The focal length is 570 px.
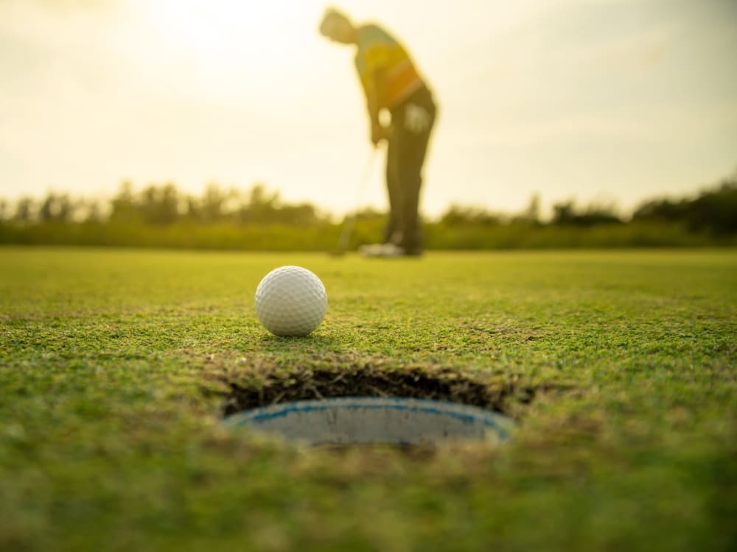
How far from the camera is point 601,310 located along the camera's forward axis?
10.7ft

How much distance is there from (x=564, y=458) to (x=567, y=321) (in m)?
1.87

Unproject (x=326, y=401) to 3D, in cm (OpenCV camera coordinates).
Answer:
(-13, 39, 175)

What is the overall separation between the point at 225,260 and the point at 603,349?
335 inches

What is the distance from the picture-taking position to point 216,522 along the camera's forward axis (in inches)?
36.5

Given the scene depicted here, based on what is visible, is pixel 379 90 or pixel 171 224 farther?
pixel 171 224

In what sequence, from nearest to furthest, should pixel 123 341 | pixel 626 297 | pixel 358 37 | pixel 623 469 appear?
pixel 623 469 < pixel 123 341 < pixel 626 297 < pixel 358 37

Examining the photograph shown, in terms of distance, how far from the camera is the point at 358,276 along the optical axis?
18.9ft

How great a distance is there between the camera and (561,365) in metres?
1.88

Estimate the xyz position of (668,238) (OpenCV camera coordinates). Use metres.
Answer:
(8.35, -1.06, 15.87)

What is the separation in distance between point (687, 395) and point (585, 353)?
1.82 feet

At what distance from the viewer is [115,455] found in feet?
3.79

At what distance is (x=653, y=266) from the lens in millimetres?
7594

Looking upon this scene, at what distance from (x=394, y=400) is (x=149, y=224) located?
19867mm

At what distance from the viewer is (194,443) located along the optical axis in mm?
1194

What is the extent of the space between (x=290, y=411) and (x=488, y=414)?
0.57 meters

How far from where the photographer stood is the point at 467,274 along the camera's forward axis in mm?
6020

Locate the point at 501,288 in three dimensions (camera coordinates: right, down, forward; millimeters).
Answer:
(1076, 104, 4617)

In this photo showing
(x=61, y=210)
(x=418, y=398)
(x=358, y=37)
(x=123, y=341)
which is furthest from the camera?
(x=61, y=210)

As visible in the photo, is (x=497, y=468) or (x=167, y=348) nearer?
(x=497, y=468)

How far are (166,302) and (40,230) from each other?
16.0m

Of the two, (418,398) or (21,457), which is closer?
(21,457)

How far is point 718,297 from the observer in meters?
3.96
